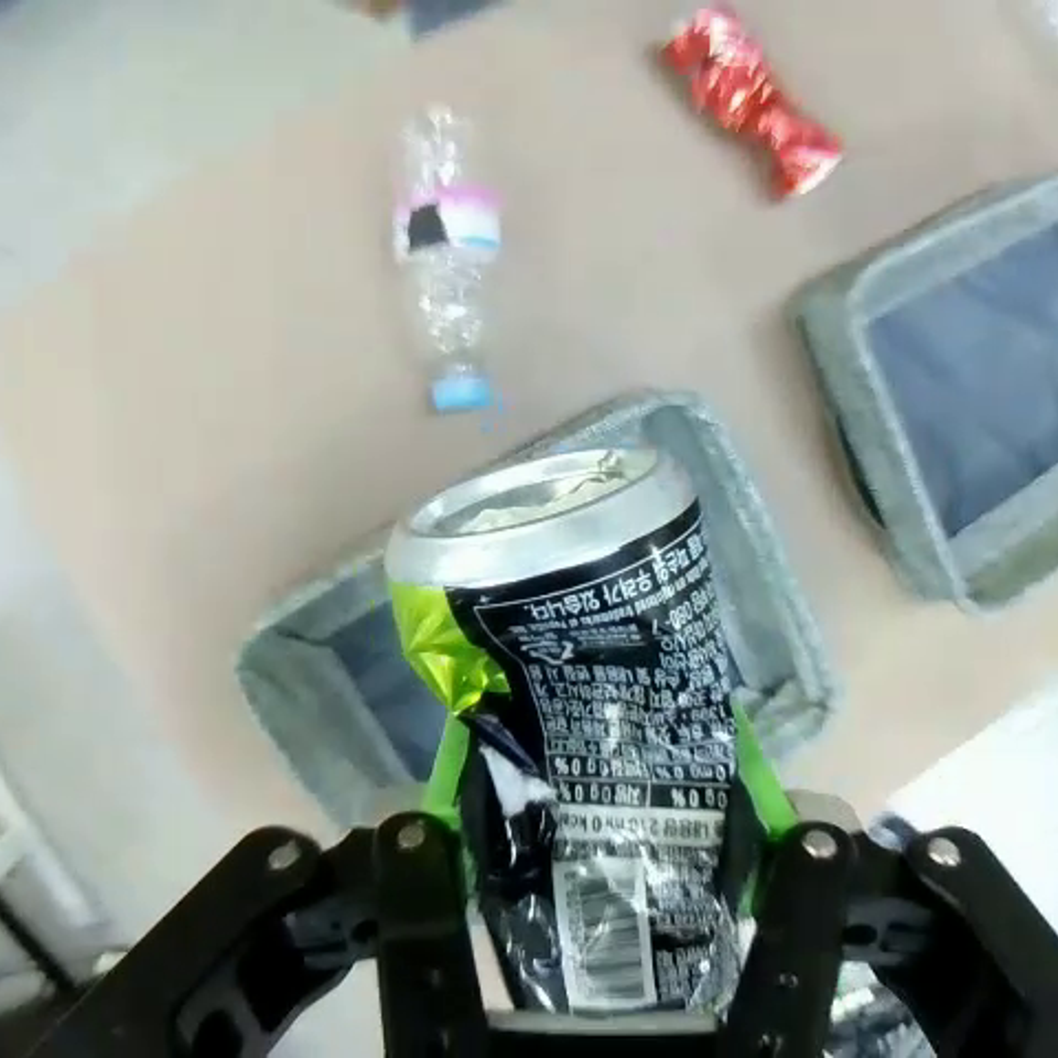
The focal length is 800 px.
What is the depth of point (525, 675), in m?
0.118
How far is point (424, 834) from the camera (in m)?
0.108
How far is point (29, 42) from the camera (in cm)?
109.5
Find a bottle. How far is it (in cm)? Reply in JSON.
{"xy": [446, 214], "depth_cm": 39.4}
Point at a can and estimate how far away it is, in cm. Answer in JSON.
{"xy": [554, 596], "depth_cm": 11.3}
